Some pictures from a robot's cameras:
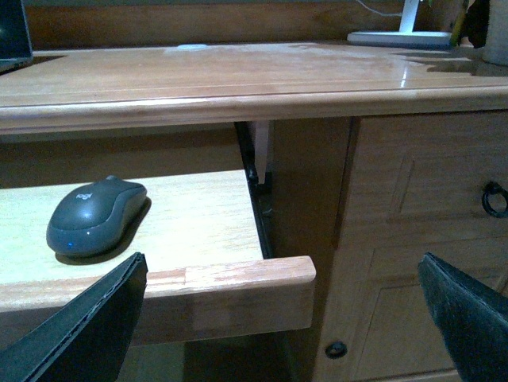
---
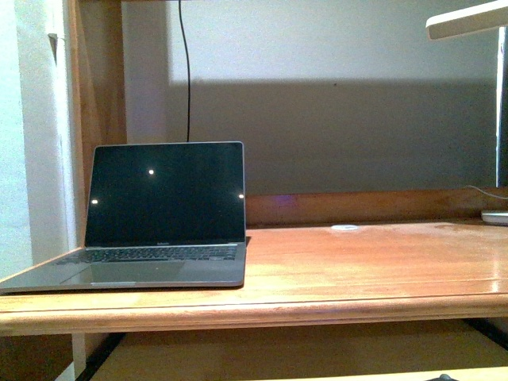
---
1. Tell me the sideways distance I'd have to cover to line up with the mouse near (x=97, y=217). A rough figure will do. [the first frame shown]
118 mm to the left
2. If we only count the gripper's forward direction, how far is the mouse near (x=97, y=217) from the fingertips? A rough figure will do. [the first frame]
107 mm
